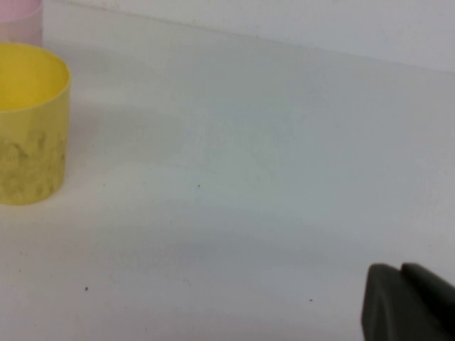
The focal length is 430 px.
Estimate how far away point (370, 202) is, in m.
0.365
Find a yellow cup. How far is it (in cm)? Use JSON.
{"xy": [30, 124], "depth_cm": 24.2}
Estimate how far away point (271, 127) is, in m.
0.419
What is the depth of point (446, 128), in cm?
48.2
